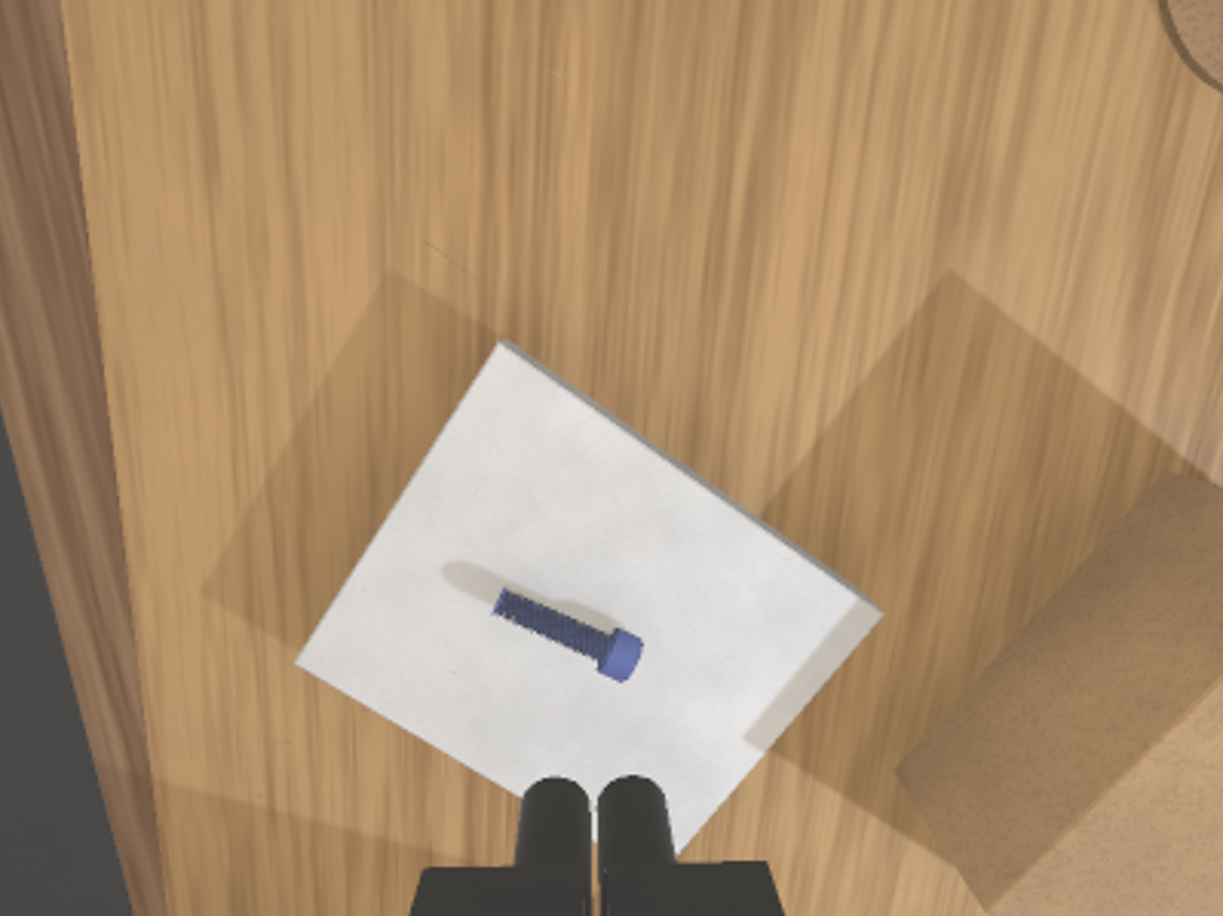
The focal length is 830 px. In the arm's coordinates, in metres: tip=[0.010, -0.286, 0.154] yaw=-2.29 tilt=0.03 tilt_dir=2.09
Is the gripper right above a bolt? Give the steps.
Bolt: pixel (574, 632)
Going straight down, the gripper lands at: (592, 605)
Error right in the image ≈ -0.006 m
Error up in the image ≈ -0.005 m
Image right, in the arm's axes = (cos(yaw), sin(yaw)) = (cos(-2.29), sin(-2.29)) = (-0.659, -0.752)
Image up, in the arm's axes = (-sin(yaw), cos(yaw)) = (0.752, -0.659)
Move = error right · image right + error up · image up = -0.006 · (-0.659, -0.752) + (-0.005) · (0.752, -0.659) = (0.000, 0.008) m
New position = tip + move = (0.010, -0.286) + (0.000, 0.008) = (0.010, -0.278) m
Distance to move = √(0.000² + 0.008²) = 0.008 m
Lined up (within 0.02 m)? 0.008 < 0.02, so yes
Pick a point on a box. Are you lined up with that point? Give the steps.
Box: pixel (602, 565)
Going straight down, the gripper lands at: (592, 605)
Error right in the image ≈ 0.003 m
Error up in the image ≈ 0.013 m
Image right, in the arm's axes = (cos(yaw), sin(yaw)) = (cos(-2.29), sin(-2.29)) = (-0.659, -0.752)
Image up, in the arm's axes = (-sin(yaw), cos(yaw)) = (0.752, -0.659)
Move = error right · image right + error up · image up = 0.003 · (-0.659, -0.752) + 0.013 · (0.752, -0.659) = (0.008, -0.011) m
New position = tip + move = (0.010, -0.286) + (0.008, -0.011) = (0.018, -0.297) m
Distance to move = √(0.008² + (-0.011)²) = 0.014 m
Lined up (within 0.02 m)? 0.014 < 0.02, so yes
